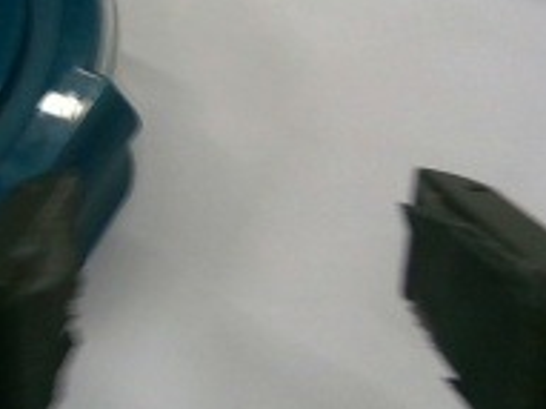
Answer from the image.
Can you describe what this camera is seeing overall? It's a blurry close view of a plain, pale surface, with two dark, rough-edged gripper fingers coming in from the lower left and the right. A glossy teal object with a rounded edge and a protruding tab is partly visible in the upper left. The space between the fingers is empty.
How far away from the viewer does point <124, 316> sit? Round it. 0.19 m
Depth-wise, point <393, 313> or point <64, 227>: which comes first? point <64, 227>
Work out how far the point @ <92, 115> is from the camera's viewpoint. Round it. 0.13 m
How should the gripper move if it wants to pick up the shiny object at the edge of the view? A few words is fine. Move up and left, then grip its protruding tab.
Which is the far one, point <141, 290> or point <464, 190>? point <141, 290>
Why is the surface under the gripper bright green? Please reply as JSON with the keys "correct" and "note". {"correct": false, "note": "The surface isn't green; it looks white or pale grey."}
